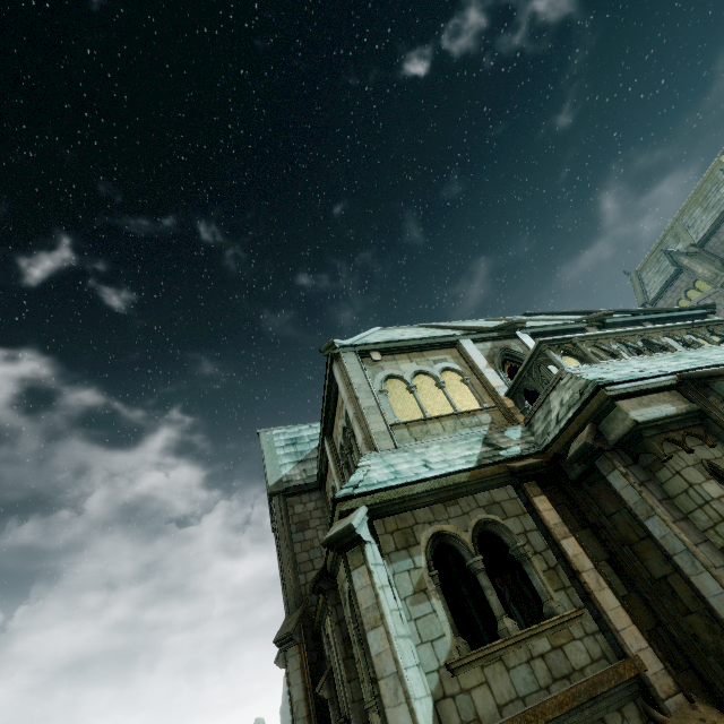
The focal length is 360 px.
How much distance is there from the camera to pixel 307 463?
19.3 m

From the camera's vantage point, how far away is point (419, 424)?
10.1 metres

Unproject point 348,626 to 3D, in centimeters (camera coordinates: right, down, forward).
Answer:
(-29, 590, 809)

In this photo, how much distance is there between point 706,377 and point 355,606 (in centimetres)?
764

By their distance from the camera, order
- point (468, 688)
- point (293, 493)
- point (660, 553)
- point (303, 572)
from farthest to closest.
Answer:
1. point (293, 493)
2. point (303, 572)
3. point (660, 553)
4. point (468, 688)

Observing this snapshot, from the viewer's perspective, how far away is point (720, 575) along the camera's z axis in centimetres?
531

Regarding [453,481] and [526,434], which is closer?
[453,481]

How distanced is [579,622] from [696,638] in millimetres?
1809

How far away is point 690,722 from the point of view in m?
5.05

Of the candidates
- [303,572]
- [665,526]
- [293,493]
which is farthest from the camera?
[293,493]

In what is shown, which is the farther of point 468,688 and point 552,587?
point 552,587

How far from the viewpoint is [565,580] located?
21.5 feet

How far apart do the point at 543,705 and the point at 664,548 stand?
3151 millimetres

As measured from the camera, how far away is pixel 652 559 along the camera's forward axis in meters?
6.48

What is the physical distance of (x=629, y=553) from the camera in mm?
6832

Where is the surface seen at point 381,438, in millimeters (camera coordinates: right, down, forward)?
(515, 1986, 9414)

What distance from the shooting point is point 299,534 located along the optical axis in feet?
52.7

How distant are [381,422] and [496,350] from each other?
223 inches

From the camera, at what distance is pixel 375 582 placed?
5797 millimetres

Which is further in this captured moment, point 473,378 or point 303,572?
point 303,572

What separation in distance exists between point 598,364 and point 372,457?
19.9 feet

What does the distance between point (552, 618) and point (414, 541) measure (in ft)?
8.15

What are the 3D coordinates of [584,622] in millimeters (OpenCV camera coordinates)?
(3749, 4398, 6105)
